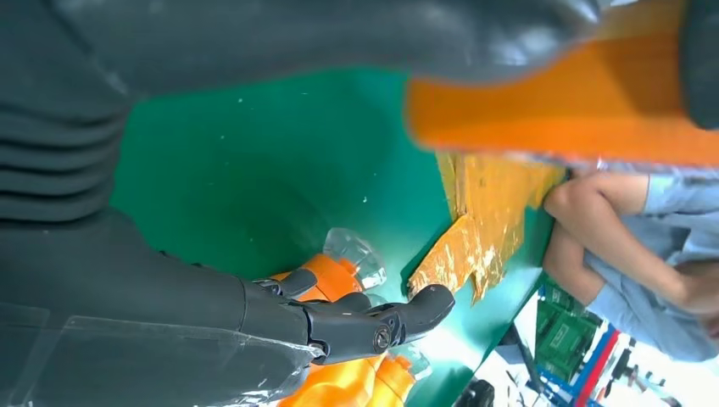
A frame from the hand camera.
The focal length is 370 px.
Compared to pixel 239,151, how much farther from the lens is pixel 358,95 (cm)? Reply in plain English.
Depth difference is 4.7cm.
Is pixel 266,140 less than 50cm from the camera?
yes
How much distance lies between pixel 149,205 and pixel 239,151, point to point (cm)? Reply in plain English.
My estimate is 6.1cm.
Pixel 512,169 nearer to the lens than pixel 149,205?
no
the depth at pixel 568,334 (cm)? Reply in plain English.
Roughly 211.4cm from the viewpoint.
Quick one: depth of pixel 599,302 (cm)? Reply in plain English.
Roughly 72.0cm from the viewpoint.
